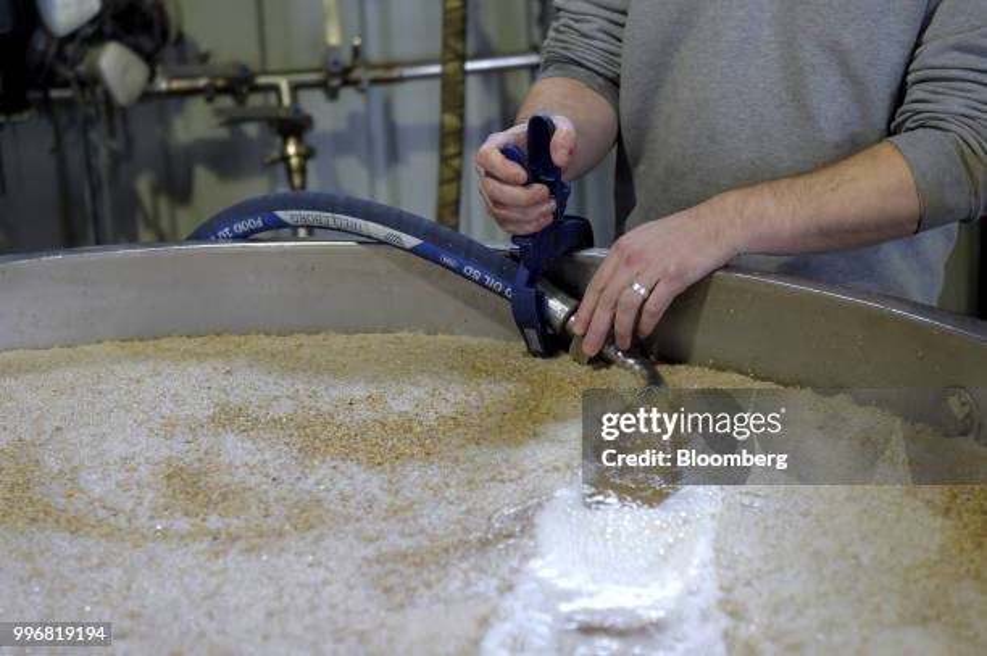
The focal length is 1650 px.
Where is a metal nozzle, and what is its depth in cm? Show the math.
Pixel: (608, 352)
Opposite edges: (539, 287), (660, 386)
Apparent size = √((660 - 539)² + (386 - 287)²) = 156 px
True size ≈ 14.0 cm
Distance = focal length × true size / apparent size = 1650 × 14.0 / 156 = 148.1 cm
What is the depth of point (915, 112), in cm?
153.1
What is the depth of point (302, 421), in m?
1.397
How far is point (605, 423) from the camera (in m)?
1.364
